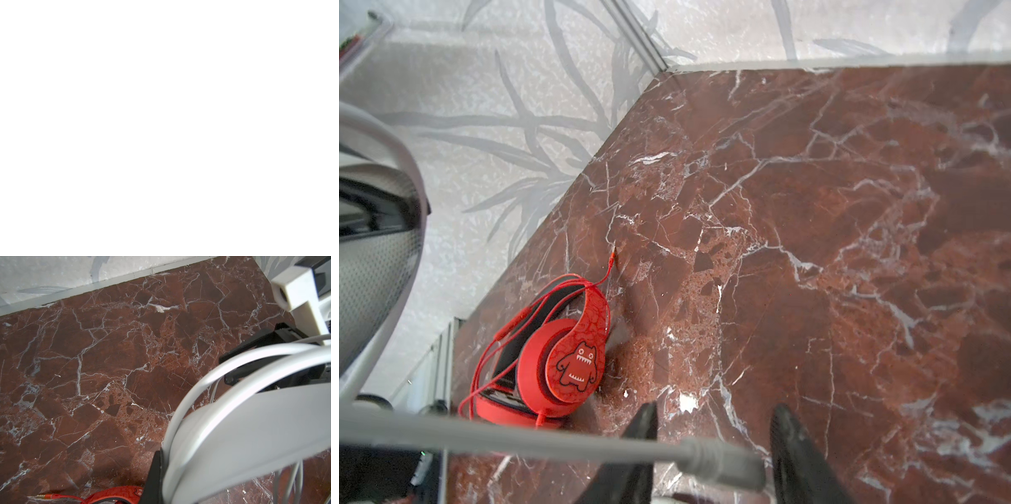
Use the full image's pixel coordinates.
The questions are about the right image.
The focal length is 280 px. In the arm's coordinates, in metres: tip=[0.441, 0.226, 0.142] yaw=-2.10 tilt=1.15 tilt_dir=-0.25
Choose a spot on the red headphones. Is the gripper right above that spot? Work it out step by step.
Red headphones: pixel (562, 357)
Spot straight below the gripper: (813, 438)
Gap right in the image: about -0.201 m
Gap up in the image: about 0.064 m
Image right, in the arm's axes = (cos(yaw), sin(yaw)) = (cos(-2.10), sin(-2.10)) = (-0.505, -0.863)
Image up, in the arm's axes = (-sin(yaw), cos(yaw)) = (0.863, -0.505)
Move = gap right * image right + gap up * image up = -0.201 * (-0.505, -0.863) + 0.064 * (0.863, -0.505) = (0.157, 0.141) m
Target = tip + move = (0.441, 0.226) + (0.157, 0.141) = (0.598, 0.367) m
Distance to move = sqrt(0.157^2 + 0.141^2) = 0.211 m
Lined up (within 0.02 m)? 0.211 >= 0.02, so no
